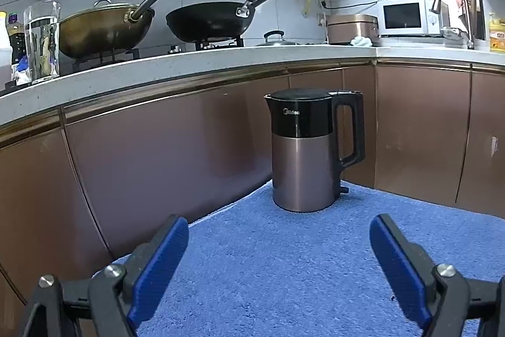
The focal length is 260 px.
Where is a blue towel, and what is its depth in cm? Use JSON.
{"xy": [279, 312], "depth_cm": 29.7}
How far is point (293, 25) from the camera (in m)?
1.474
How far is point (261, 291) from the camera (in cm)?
33.6
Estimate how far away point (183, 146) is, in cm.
51.1
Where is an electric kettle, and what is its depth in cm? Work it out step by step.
Pixel: (308, 164)
Edges: (313, 89), (320, 209)
Size in the image = √((320 − 313)² + (209 − 89)²) = 120 px
Real size ≈ 24.7 cm
Depth = focal length × real size / size in the image = 260 × 24.7 / 120 = 53.5 cm
